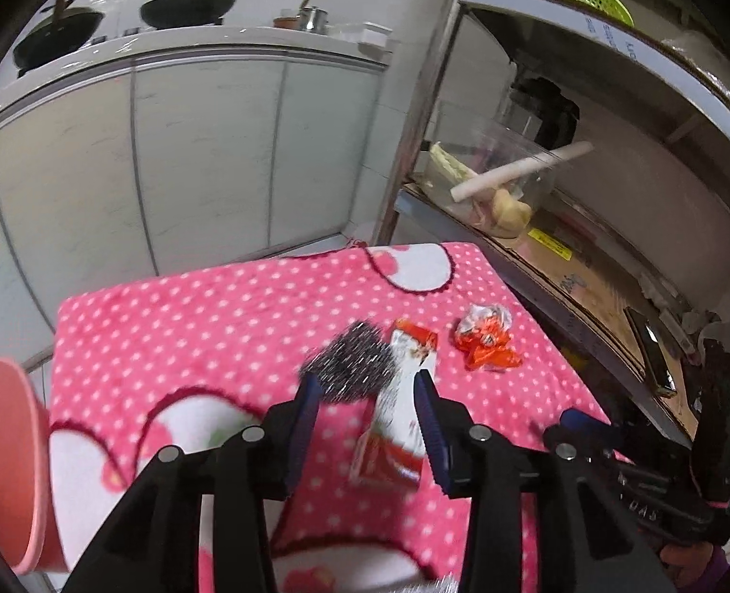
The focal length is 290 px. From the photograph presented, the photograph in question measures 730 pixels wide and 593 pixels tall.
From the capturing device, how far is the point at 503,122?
1.810 feet

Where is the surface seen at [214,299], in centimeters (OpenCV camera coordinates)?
(-13.2, 0.2, 23.5)

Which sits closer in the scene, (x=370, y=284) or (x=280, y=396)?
(x=280, y=396)

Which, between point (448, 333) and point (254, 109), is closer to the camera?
point (448, 333)

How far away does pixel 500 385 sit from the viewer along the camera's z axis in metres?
0.25

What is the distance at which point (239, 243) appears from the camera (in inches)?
34.20

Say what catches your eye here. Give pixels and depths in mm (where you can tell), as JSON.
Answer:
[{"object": "scourer", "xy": [347, 367], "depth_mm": 187}, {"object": "carton", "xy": [400, 411], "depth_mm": 185}, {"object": "pink bin", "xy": [18, 463]}, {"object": "wrapper", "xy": [486, 339], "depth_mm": 237}]

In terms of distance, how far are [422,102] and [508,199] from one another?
205 millimetres

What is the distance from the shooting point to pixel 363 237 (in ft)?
3.81

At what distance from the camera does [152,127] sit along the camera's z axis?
0.45 m

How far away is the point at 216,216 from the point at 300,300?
2.126 ft

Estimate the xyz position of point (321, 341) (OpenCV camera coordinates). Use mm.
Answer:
(-36, 37, 239)

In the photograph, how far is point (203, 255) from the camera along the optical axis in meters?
0.79

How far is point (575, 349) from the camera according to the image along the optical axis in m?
0.36

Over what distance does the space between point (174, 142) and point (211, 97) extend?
0.450 feet

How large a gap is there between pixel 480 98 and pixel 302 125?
511mm

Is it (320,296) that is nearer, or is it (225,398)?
(225,398)

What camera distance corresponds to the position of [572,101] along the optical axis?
14.49 inches
